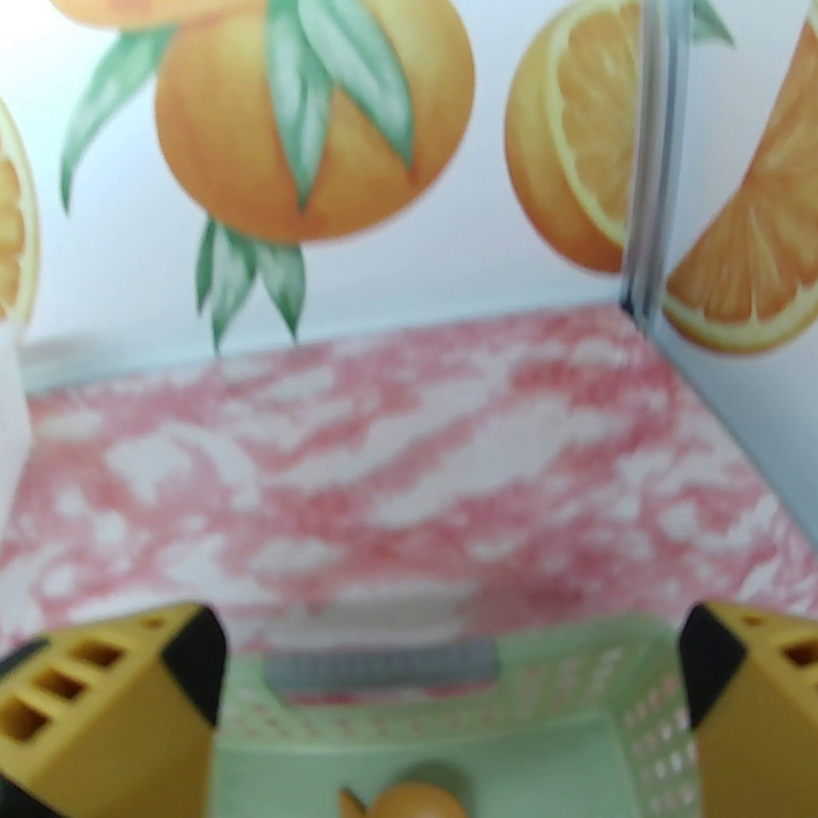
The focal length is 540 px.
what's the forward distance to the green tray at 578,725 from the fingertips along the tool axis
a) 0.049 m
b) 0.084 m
a
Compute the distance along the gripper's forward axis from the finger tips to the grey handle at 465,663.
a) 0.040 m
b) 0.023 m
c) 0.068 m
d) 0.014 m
a
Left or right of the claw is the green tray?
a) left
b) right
b
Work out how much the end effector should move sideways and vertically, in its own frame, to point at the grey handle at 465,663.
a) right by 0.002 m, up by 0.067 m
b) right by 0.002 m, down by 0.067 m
b
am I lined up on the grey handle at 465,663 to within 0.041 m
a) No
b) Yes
a
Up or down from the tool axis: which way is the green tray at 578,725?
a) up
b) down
b
